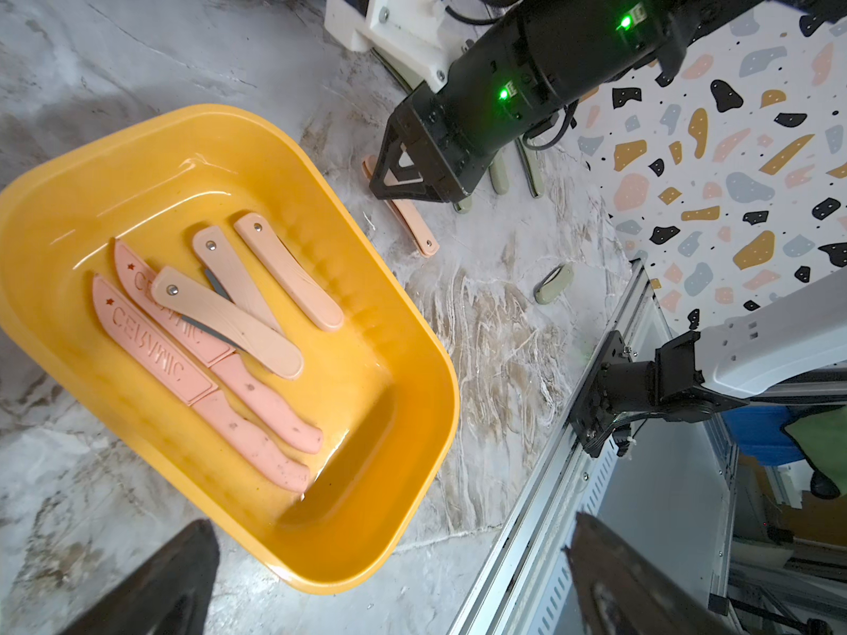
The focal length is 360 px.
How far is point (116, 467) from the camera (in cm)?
19.6
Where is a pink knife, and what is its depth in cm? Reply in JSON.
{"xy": [131, 328], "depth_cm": 20.3}
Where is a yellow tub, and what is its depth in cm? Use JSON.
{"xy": [173, 176], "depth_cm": 21.1}
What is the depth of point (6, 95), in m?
0.19
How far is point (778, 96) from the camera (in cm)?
47.8
